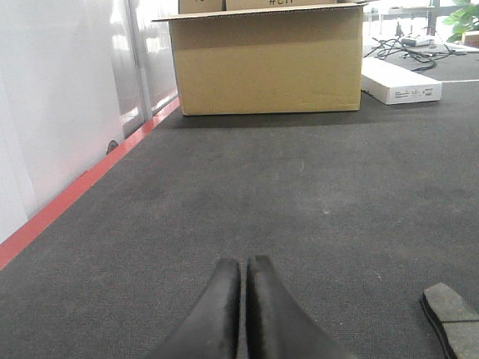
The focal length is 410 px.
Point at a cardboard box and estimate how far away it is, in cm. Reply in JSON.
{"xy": [267, 57], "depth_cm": 100.2}
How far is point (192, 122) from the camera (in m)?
1.027
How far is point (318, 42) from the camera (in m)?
0.971
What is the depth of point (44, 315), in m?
0.389
